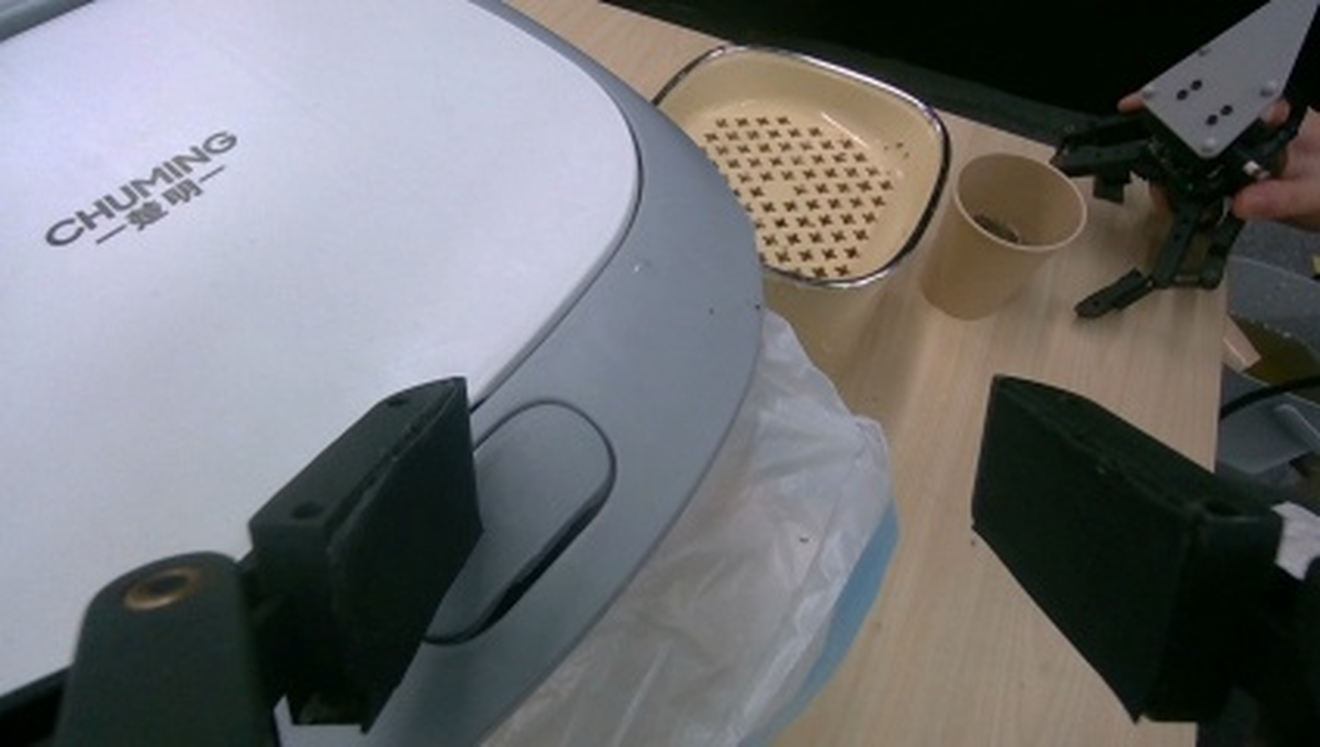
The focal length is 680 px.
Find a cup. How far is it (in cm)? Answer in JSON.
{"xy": [1016, 210], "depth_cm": 41.0}
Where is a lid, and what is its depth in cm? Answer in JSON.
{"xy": [319, 182], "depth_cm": 13.5}
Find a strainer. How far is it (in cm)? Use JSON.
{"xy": [826, 147], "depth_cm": 36.1}
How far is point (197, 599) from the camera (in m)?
0.059
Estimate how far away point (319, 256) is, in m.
0.126
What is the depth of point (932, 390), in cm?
40.4
